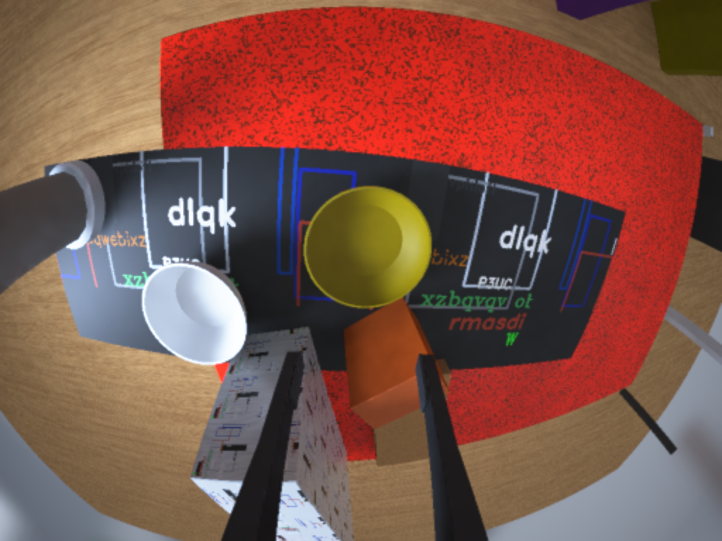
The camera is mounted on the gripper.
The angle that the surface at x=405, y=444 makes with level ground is 0°.
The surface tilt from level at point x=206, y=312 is 0°.
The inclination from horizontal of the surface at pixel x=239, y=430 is 90°.
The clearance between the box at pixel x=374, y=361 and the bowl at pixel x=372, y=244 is 1.5 centimeters.
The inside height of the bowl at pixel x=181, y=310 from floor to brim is 3.6 centimeters.
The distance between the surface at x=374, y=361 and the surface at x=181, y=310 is 19.3 centimeters.
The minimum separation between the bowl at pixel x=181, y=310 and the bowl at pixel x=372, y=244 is 6.0 centimeters.
